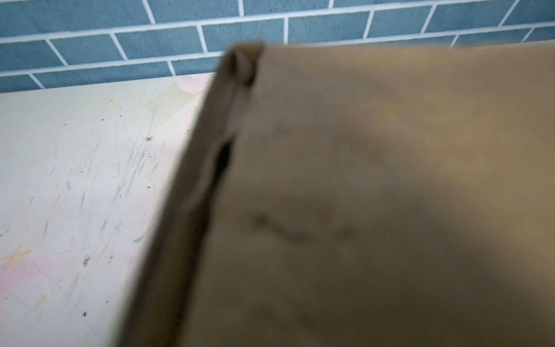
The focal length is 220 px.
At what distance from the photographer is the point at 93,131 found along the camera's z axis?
267mm

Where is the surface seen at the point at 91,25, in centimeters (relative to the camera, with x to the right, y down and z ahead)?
(-26.0, -19.1, 30.7)

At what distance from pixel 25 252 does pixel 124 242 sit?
0.286 ft

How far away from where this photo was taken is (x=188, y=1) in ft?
0.993

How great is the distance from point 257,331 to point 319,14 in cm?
37.6

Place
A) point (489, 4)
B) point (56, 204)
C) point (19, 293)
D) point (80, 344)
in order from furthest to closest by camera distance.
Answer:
point (489, 4)
point (56, 204)
point (19, 293)
point (80, 344)

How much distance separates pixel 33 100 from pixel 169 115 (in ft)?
0.705

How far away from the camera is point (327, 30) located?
0.349 metres

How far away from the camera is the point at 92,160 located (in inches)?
9.42

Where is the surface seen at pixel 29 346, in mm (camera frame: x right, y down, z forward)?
(-177, 114, 137)

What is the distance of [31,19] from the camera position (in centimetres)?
29.3

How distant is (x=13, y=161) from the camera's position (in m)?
0.242

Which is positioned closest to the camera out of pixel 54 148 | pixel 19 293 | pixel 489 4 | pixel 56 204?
pixel 19 293

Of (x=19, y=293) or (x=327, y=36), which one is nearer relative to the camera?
(x=19, y=293)

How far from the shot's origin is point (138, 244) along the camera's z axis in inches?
7.11

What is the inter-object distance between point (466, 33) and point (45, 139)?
626 millimetres

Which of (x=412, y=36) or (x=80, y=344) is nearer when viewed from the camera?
(x=80, y=344)

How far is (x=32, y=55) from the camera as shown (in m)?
0.324

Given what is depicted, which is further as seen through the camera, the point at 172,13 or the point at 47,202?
the point at 172,13

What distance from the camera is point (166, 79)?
0.327m

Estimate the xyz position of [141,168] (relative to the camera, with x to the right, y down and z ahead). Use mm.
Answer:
(-149, -5, 231)

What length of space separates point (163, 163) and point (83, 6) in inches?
9.43

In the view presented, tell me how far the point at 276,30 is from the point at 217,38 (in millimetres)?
89
